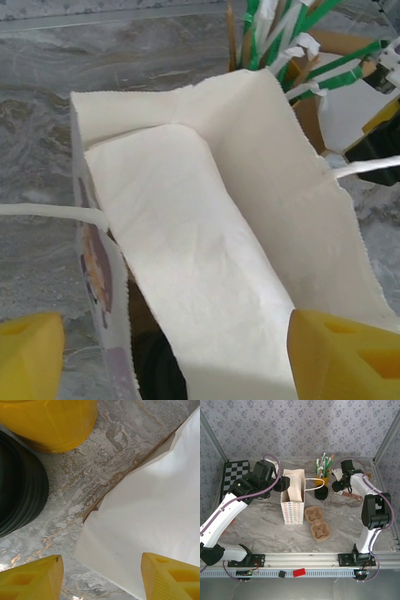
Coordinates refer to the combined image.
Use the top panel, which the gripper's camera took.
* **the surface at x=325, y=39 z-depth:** 23 inches
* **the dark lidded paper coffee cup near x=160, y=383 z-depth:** 10 inches
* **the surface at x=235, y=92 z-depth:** 8 inches
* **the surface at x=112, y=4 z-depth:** 22 inches
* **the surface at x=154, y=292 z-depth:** 8 inches
